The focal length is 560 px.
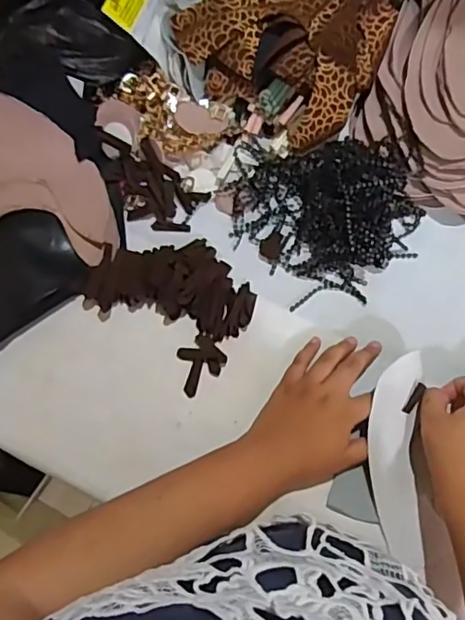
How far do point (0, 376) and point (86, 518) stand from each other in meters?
0.196

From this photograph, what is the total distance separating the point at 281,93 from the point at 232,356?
10.35 inches

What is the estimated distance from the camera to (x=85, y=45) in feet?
1.762

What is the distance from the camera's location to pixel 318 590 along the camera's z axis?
25.6 centimetres

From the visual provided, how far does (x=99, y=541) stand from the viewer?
1.142ft

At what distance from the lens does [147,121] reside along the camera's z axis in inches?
21.96

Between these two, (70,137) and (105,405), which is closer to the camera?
(105,405)

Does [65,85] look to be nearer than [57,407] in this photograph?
No

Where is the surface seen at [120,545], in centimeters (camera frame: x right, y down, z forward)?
(-7.1, 15.0, 35.0)

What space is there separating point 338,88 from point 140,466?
0.393 metres

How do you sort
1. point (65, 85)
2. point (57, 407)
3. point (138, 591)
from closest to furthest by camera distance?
point (138, 591), point (57, 407), point (65, 85)

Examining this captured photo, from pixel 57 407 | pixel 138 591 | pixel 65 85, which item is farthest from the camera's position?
pixel 65 85

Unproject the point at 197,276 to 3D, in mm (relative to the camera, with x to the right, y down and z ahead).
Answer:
(-31, -30, 511)

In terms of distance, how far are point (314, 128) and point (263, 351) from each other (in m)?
0.225

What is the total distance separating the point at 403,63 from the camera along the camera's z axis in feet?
1.823

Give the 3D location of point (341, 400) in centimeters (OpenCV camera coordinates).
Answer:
(9.3, 7.7, 46.2)

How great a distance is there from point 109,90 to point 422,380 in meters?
0.411

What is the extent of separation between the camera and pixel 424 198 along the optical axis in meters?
0.535

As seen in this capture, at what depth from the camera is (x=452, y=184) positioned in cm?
51.8

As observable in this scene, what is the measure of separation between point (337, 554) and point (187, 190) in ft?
1.203

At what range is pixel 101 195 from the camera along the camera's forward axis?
54.9 cm

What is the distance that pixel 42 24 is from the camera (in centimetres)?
53.6

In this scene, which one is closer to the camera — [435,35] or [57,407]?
[57,407]
